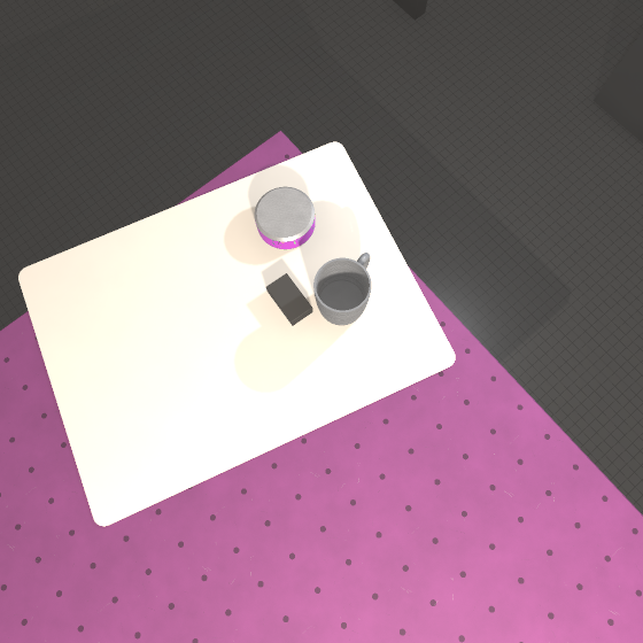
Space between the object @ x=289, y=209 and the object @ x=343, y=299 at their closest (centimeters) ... 7
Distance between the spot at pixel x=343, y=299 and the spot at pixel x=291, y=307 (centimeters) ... 7
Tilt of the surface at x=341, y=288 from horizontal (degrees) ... 0
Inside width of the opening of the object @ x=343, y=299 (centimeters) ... 7
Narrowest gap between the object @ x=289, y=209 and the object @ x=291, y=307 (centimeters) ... 4
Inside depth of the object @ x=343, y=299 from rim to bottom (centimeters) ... 7
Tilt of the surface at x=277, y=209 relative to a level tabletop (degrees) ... 0
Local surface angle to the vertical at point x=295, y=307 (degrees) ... 90
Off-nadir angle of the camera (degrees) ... 16
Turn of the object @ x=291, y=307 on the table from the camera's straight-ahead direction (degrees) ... 32
